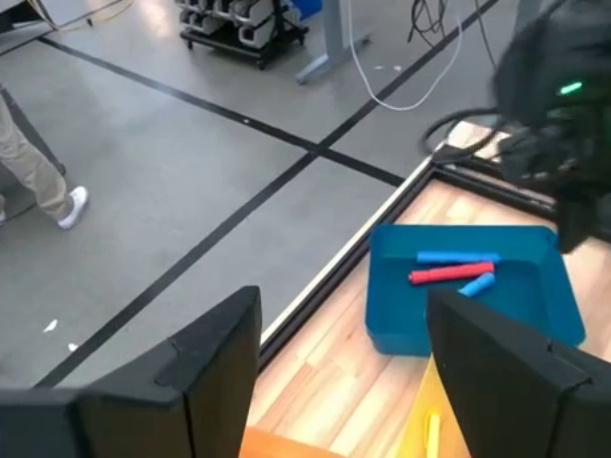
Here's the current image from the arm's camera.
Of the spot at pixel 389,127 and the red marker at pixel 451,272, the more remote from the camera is the spot at pixel 389,127.
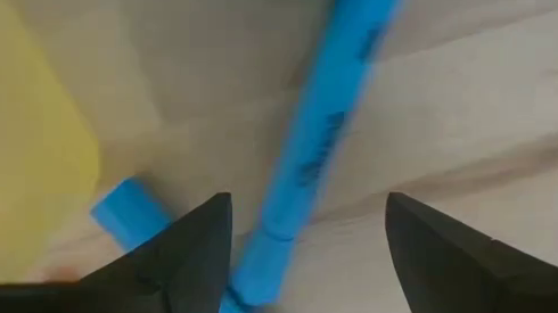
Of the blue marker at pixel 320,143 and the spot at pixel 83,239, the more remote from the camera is the spot at pixel 83,239.
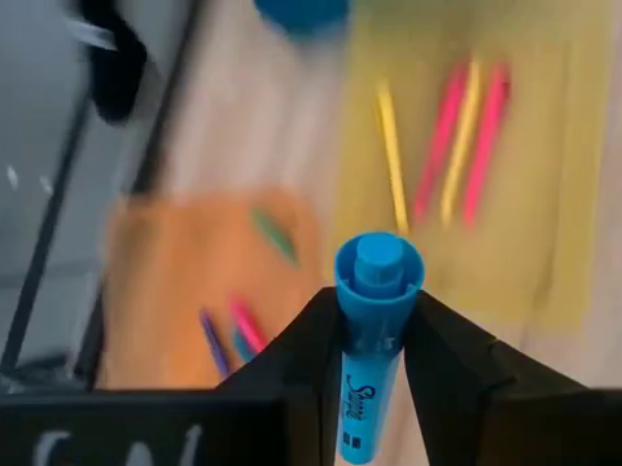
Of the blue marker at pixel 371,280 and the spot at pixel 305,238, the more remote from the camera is the spot at pixel 305,238.
